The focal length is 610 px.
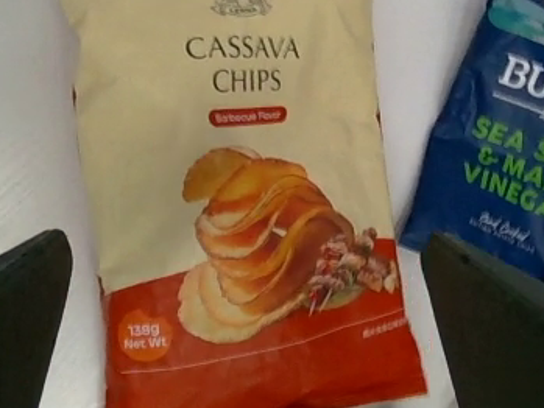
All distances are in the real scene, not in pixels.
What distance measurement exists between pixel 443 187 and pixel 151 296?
0.199 metres

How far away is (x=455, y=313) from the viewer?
132 millimetres

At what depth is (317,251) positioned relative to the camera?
13.03 inches

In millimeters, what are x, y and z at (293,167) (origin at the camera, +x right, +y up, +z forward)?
(12, 20, 326)

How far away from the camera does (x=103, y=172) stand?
29.8cm

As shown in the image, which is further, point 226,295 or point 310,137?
point 310,137

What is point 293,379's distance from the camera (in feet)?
1.059

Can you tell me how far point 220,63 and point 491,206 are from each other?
204 mm

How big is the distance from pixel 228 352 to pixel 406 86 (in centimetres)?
20.8

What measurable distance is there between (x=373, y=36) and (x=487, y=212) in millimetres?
135

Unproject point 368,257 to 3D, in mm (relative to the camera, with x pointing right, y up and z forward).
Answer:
(54, -30, 347)

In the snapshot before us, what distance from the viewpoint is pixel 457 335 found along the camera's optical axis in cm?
13.1

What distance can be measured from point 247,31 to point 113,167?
0.318ft

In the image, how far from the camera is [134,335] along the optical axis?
0.298 metres

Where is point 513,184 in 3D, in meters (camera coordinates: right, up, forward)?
(0.157, 0.013, 0.398)

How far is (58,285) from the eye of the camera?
0.141 meters

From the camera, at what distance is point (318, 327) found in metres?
0.327

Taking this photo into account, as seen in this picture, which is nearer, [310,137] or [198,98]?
[198,98]

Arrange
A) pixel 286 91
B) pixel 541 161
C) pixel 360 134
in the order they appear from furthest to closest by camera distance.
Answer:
pixel 541 161
pixel 360 134
pixel 286 91

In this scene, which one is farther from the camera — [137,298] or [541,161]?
[541,161]

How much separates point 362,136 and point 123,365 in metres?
0.183

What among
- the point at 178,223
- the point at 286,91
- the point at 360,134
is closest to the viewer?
the point at 178,223

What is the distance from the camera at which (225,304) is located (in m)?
0.304
